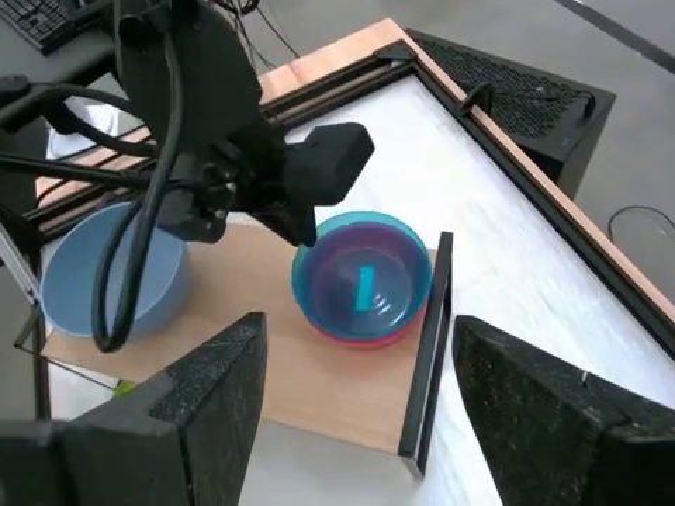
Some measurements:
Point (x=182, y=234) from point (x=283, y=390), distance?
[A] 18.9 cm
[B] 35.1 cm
[A]
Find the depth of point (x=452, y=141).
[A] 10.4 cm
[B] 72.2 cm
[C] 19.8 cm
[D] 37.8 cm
[B]
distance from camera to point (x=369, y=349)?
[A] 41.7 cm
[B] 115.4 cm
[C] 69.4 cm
[A]
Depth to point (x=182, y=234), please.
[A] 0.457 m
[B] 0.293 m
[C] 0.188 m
[B]
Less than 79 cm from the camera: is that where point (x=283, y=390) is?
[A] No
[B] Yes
[B]
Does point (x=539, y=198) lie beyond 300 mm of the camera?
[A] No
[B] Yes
[B]
